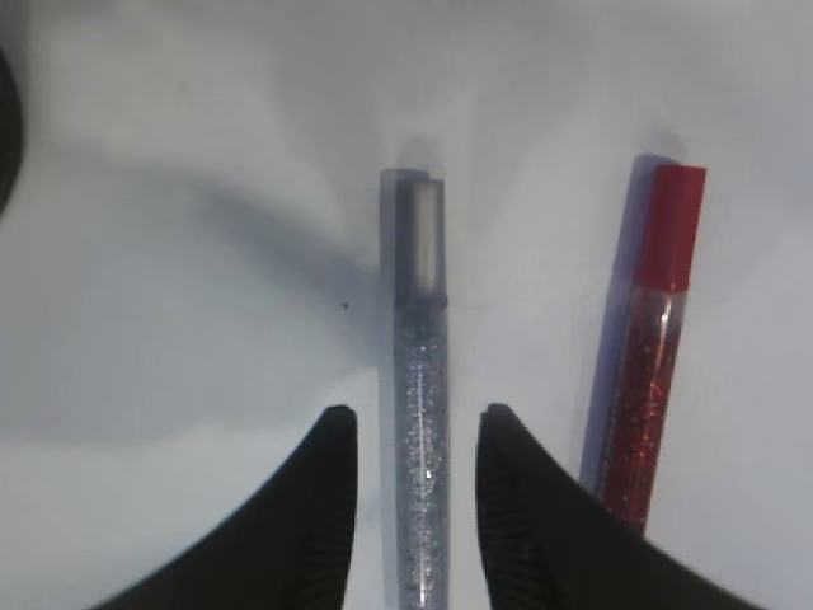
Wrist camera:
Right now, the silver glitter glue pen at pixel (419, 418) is 44 millimetres from the gripper tips.
